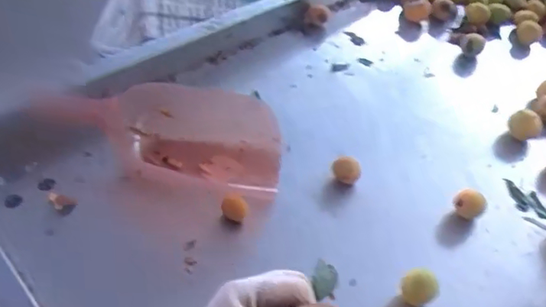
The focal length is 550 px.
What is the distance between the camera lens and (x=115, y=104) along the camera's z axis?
669 millimetres

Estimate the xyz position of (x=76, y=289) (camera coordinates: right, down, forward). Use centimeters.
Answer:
(-19.3, 13.4, 54.1)

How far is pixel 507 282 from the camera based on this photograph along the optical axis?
596mm

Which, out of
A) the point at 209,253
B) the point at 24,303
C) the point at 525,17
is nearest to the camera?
the point at 24,303

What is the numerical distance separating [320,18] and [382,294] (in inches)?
20.22

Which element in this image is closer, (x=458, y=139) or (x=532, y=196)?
(x=532, y=196)

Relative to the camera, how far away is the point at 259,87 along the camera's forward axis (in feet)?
2.729

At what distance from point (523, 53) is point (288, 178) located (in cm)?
51.4

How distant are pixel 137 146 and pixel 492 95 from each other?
53.3 centimetres

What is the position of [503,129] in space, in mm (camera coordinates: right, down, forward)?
(328, -34, 783)

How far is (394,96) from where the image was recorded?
82.5 centimetres

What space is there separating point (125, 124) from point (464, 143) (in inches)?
18.00

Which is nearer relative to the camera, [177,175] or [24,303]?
[24,303]

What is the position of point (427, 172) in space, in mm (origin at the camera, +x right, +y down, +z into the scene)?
(202, 26, 721)

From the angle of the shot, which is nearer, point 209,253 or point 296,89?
point 209,253

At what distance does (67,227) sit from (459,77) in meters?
0.625

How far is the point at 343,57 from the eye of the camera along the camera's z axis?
863 millimetres

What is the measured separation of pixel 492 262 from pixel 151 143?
0.432m

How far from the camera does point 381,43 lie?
89.6cm

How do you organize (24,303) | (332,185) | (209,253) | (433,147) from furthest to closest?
(433,147) → (332,185) → (209,253) → (24,303)

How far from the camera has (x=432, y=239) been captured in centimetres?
64.9

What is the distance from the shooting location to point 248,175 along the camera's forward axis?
0.673 meters

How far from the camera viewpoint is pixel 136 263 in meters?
0.573
